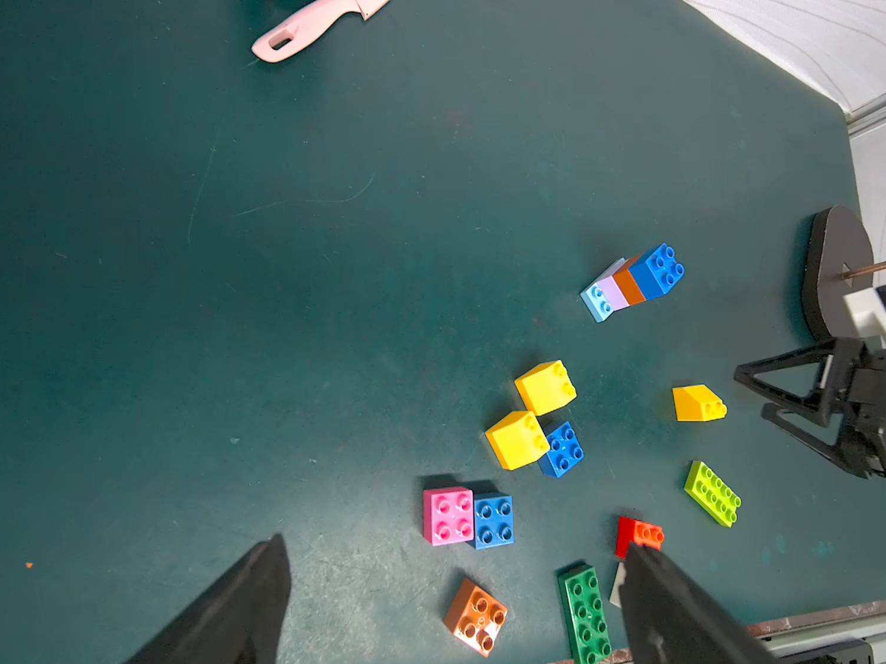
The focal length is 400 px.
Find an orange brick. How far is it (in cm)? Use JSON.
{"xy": [476, 616], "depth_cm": 27.3}
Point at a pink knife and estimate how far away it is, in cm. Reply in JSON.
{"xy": [271, 40], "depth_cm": 28.1}
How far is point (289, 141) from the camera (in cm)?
28.4
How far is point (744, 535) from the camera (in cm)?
40.7
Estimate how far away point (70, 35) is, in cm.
24.3
